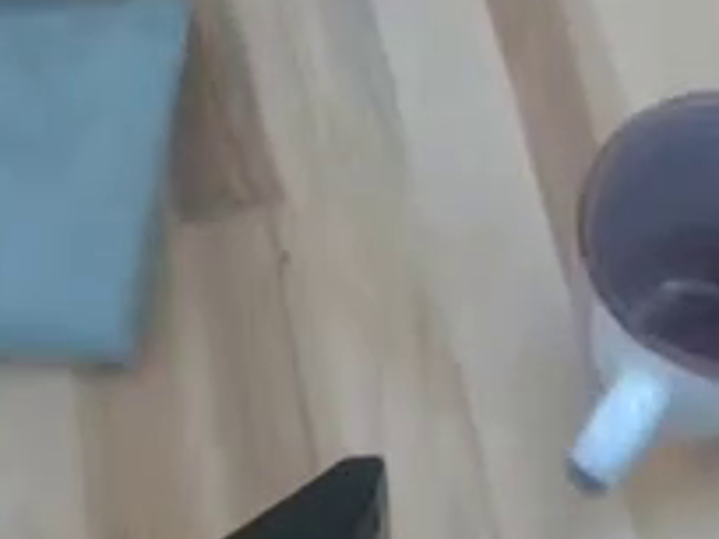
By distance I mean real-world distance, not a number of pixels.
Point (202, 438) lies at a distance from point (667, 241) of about 17 cm.
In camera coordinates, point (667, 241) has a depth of 36 cm.
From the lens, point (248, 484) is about 39 cm away.
